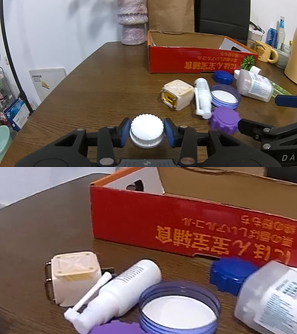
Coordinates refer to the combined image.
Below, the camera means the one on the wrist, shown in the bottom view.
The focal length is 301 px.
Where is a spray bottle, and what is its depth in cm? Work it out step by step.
Pixel: (119, 292)
Opposite edges: (100, 279), (128, 311)
Apparent span = √((128 − 100)² + (311 − 279)²) = 43 px
True span ≈ 3.7 cm
Distance from the camera = focal length × true span / apparent span = 301 × 3.7 / 43 = 25.9 cm
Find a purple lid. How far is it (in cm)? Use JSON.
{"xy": [180, 312], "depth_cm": 25.5}
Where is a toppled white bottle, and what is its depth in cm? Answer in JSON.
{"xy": [292, 310], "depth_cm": 21.1}
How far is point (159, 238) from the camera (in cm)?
35.4
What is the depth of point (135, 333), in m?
0.210
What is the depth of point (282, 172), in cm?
50.8
